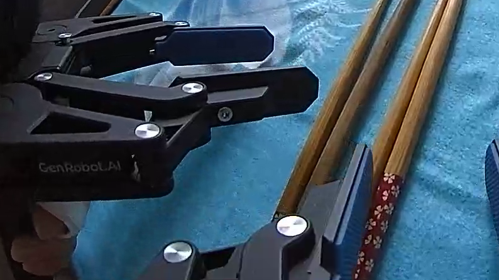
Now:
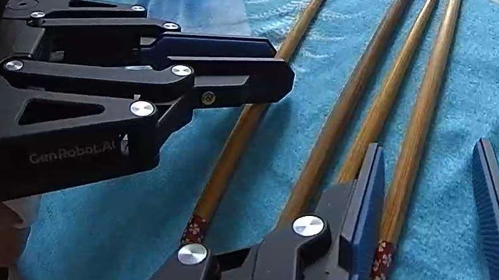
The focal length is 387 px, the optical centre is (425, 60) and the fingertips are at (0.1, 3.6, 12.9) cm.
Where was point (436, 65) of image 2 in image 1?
[449, 24]
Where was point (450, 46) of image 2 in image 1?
[461, 7]
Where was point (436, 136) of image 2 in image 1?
[456, 78]
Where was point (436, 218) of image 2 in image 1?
[459, 145]
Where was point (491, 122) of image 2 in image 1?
out of view
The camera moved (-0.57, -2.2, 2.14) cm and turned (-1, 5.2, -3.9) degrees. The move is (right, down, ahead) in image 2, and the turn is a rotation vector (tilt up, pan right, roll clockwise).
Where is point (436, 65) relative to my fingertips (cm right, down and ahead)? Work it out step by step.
Match in image 1: (449, 24)
Lens distortion: small
Without the rotation = (449, 24) rotated by (1, -5.2, 3.9) degrees = (417, 18)
Shift in y = 18 − 65 = -47 px
Pixels from centre = 18 − 60 = -42 px
Depth = (focal length × move down − pixels from centre × move ahead) / shift = (387 × (-2.2) − (-42) × 2.14) / (-47) = (-851.4 − (-89.88)) / (-47) = -761.52 / (-47) = 16.2 cm
Right of the camera = (x − centre x) × depth / focal length = (436 − 425) × 16.2 / 387 = 0.5 cm
Down from the camera = (y − centre y) × depth / focal length = (65 − 60) × 16.2 / 387 = 0.2 cm
Offset = (right, down, depth) − fingertips = (0.5, 0.2, 16.2) − (0.1, 3.6, 12.9) = (0.4, -3.4, 3.3) cm
If I closed now, would that point be between the fingertips? no
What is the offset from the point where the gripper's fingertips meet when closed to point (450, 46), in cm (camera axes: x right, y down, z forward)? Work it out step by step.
Match in image 1: (461, 7)
Lens distortion: small
Without the rotation = (461, 7) rotated by (1, -5.2, 3.9) degrees = (430, 2)
Shift in y = 2 − 46 = -44 px
Pixels from centre = 2 − 60 = -58 px
Depth = (focal length × move down − pixels from centre × move ahead) / shift = (387 × (-2.2) − (-58) × 2.14) / (-44) = (-851.4 − (-124.12)) / (-44) = -727.28 / (-44) = 16.5 cm
Right of the camera = (x − centre x) × depth / focal length = (450 − 425) × 16.5 / 387 = 1.1 cm
Down from the camera = (y − centre y) × depth / focal length = (46 − 60) × 16.5 / 387 = -0.6 cm
Offset = (right, down, depth) − fingertips = (1.1, -0.6, 16.5) − (0.1, 3.6, 12.9) = (1.0, -4.2, 3.6) cm
If I closed now, would that point be between the fingertips? no
